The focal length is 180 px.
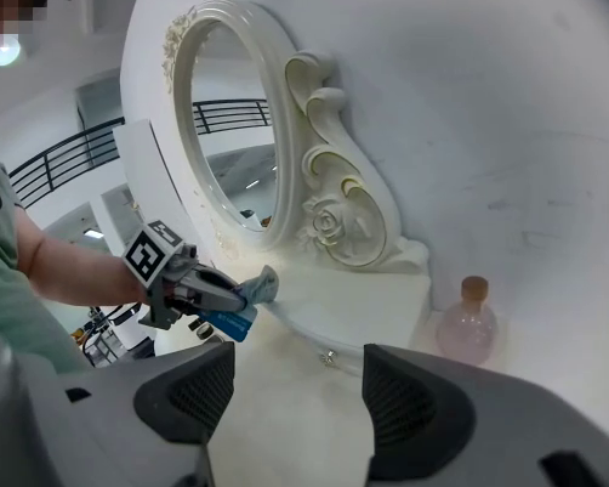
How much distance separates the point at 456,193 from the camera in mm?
184

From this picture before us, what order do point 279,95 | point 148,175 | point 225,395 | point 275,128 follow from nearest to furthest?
1. point 225,395
2. point 279,95
3. point 275,128
4. point 148,175

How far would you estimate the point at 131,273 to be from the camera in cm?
20.0

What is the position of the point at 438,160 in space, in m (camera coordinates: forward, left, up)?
(0.184, -0.159, 0.100)

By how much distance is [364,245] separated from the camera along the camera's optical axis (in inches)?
10.21

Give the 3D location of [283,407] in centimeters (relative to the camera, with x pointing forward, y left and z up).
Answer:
(20.5, 2.8, -23.6)

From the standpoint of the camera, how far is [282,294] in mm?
325

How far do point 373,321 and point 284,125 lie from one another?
286 mm

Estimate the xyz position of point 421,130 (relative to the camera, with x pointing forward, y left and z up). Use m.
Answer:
(0.181, -0.139, 0.135)

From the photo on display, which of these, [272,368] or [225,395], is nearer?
[225,395]

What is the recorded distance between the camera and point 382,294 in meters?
0.228

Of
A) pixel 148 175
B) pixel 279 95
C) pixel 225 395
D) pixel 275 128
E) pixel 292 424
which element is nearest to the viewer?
pixel 225 395

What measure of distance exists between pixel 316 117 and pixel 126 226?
4745 millimetres

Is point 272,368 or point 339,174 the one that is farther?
point 272,368

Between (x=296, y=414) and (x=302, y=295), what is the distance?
0.182 meters

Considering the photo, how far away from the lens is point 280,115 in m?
0.238

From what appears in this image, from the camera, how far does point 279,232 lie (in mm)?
373

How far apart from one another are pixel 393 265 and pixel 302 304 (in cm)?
14.7

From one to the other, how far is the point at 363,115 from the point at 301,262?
0.288m

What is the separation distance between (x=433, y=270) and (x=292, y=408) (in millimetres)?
286

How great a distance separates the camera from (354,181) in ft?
0.730

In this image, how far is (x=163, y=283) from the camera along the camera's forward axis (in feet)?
0.695

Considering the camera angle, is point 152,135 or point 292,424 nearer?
point 292,424
